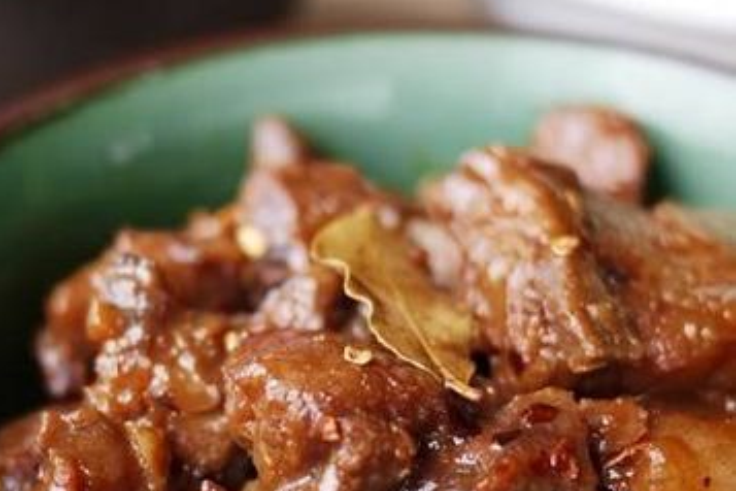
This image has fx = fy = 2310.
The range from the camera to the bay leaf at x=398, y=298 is 340 millimeters.
